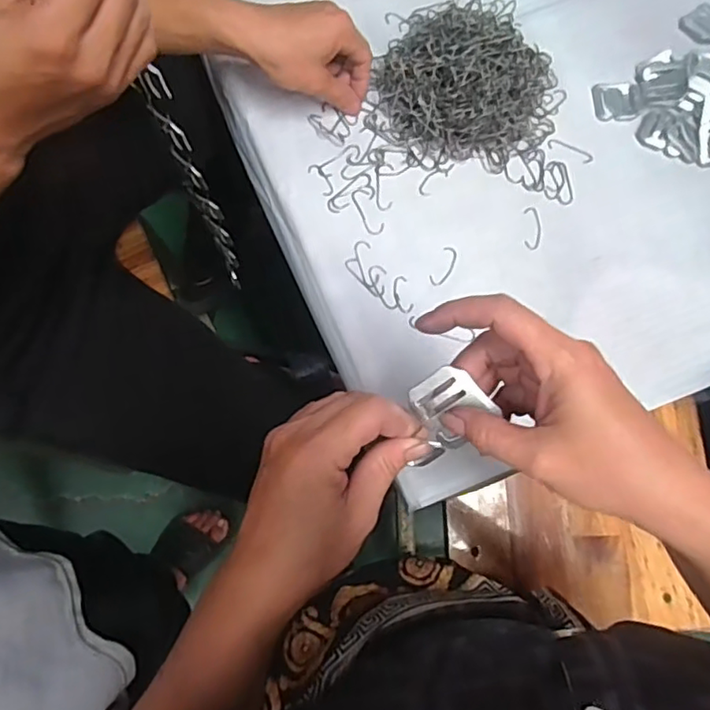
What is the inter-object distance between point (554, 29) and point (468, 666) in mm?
559

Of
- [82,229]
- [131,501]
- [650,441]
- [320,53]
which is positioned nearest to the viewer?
[650,441]

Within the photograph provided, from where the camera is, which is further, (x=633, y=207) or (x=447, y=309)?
(x=633, y=207)

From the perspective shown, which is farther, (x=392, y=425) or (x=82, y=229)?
(x=82, y=229)

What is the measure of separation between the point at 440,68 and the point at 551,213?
0.161 m

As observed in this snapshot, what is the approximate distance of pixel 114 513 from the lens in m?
1.260

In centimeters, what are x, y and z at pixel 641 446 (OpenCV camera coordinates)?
(12.2, 3.8, 25.6)

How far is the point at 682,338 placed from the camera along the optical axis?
0.486 meters

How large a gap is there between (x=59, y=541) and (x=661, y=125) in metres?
0.847

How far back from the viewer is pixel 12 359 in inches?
20.49

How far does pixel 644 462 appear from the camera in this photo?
25.5cm

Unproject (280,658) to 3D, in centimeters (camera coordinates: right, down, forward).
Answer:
(-5.4, 21.6, 43.0)

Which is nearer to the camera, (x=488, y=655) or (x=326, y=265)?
(x=488, y=655)

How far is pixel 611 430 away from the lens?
257mm

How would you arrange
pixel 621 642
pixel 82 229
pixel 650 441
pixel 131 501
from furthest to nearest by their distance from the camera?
pixel 131 501 > pixel 82 229 > pixel 621 642 > pixel 650 441

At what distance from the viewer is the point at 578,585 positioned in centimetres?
60.6

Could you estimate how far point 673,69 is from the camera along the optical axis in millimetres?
546

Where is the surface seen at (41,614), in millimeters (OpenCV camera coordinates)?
(-249, 204, 469)

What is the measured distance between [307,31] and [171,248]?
28.03 inches

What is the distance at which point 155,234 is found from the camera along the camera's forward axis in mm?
1080

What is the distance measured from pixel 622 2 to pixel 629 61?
6.8cm

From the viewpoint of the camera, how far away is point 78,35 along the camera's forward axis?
0.934ft

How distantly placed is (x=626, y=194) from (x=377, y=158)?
22.4 centimetres
